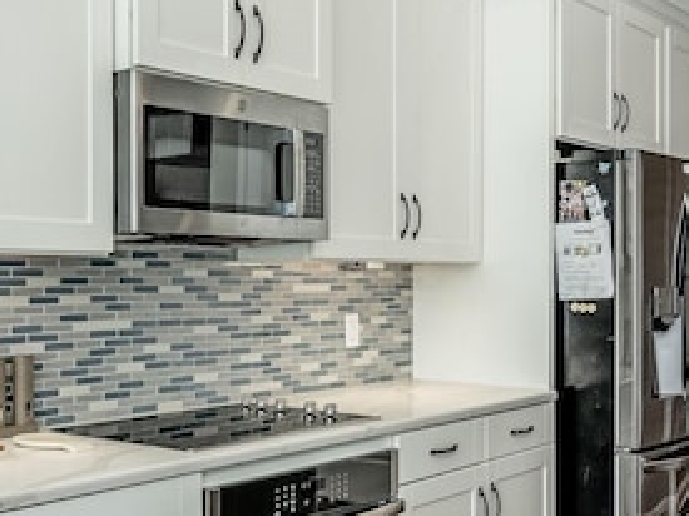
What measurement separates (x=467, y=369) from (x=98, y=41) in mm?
1892

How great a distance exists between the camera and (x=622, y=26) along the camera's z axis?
4090 mm

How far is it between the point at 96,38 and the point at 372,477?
1275 mm

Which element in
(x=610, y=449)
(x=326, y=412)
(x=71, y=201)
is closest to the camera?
(x=71, y=201)

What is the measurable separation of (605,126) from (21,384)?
7.67 ft

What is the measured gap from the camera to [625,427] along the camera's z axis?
355cm

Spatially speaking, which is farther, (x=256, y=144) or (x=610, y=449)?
(x=610, y=449)

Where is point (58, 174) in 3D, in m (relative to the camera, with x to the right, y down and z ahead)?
(-0.61, -0.18, 2.37)

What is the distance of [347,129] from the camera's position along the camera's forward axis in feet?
10.5

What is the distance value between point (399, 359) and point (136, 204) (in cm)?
164

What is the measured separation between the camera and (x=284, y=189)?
2863 mm

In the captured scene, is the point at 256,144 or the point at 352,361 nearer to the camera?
the point at 256,144

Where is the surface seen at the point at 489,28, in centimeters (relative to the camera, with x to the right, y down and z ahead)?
(51, -81, 380)

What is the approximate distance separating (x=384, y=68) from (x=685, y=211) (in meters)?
1.31

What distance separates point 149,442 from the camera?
2.53 metres

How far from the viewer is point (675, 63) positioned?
14.7 feet

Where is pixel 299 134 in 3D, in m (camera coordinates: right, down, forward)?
(-0.12, -0.33, 2.90)

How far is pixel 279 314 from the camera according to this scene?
339 centimetres

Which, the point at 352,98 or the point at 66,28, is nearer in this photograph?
the point at 66,28

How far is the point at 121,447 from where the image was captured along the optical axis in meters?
2.43

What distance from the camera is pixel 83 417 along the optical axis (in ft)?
9.05

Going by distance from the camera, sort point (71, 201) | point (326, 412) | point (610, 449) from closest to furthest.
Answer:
1. point (71, 201)
2. point (326, 412)
3. point (610, 449)

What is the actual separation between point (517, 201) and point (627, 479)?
1.00m
